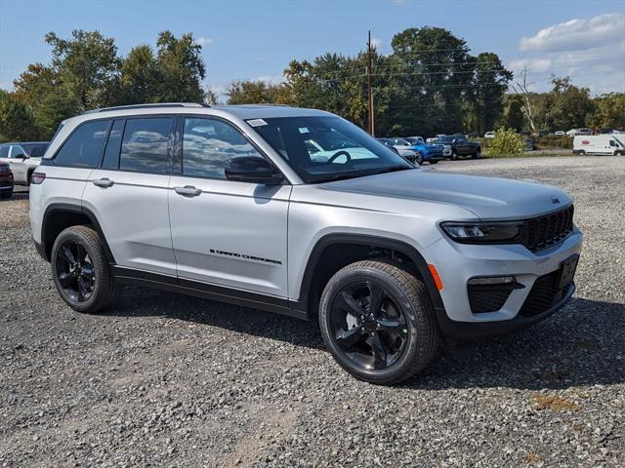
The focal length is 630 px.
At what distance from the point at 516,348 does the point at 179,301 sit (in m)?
3.32

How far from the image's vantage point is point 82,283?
235 inches

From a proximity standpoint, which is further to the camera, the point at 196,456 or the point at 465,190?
the point at 465,190

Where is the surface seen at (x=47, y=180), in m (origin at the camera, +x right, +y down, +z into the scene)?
(-2.56, -0.51, 6.06)

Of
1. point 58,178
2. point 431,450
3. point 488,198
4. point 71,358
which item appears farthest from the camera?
point 58,178

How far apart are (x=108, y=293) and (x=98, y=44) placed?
57117mm

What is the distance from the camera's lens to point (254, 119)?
4.86 m

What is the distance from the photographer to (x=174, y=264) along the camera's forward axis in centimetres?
512

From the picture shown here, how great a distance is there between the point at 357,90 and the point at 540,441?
232 ft

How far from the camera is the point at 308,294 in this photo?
14.3 feet

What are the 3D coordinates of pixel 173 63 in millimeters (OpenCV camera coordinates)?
(-15398, -18856, 69500)

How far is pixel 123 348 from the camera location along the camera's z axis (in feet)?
16.5

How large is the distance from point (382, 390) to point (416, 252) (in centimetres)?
94

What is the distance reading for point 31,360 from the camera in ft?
15.9

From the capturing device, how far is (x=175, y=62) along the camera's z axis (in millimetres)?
69750

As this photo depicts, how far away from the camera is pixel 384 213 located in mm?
3973

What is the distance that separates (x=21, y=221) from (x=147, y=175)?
8.91 meters

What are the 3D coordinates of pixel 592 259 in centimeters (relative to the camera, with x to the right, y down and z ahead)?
(338, 31, 759)

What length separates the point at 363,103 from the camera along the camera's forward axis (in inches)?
2778

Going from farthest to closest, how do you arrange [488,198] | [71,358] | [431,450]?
[71,358] > [488,198] > [431,450]

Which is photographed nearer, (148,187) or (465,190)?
(465,190)

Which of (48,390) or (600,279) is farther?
(600,279)

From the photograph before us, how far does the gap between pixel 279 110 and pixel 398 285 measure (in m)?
2.09
